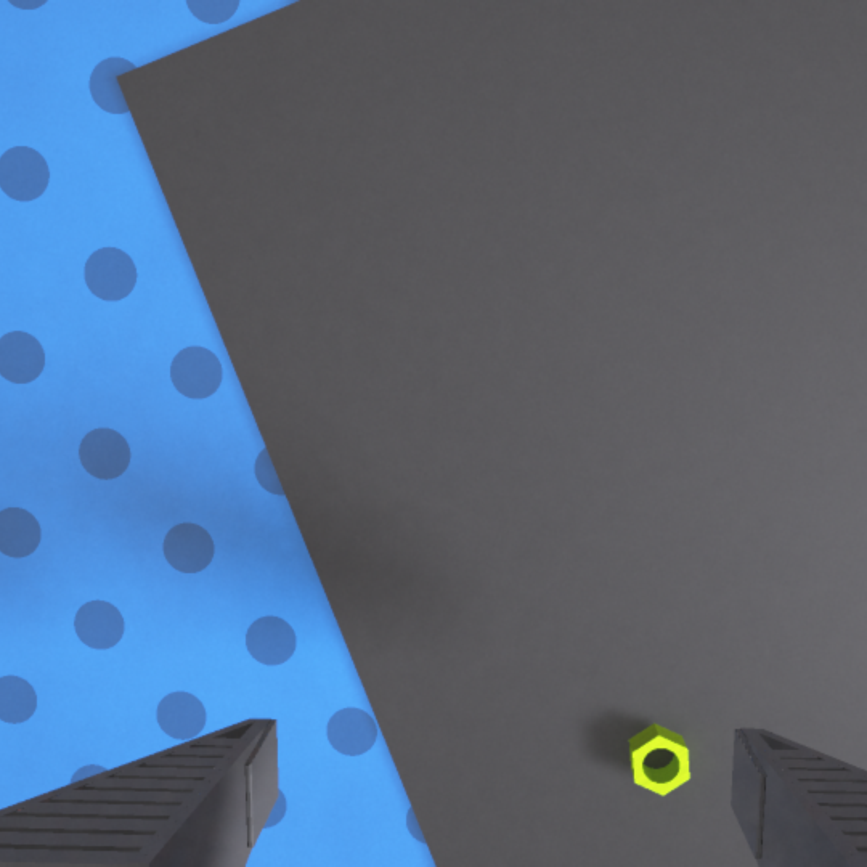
gripper advance to level with the nut	3.7 centimeters
remaining stroke from the gripper tips to point column 179, row 310	4.6 centimeters
gripper advance to level with point column 514, row 572	4.2 centimeters
required lateral move for the nut	right
fingertip-to-point column 490, row 26 displacement	left by 0.4 centimeters; up by 14.9 centimeters; forward by 4.6 centimeters
required lateral move for point column 179, row 310	left
fingers-to-nut vertical offset, tool frame	down by 2.4 centimeters
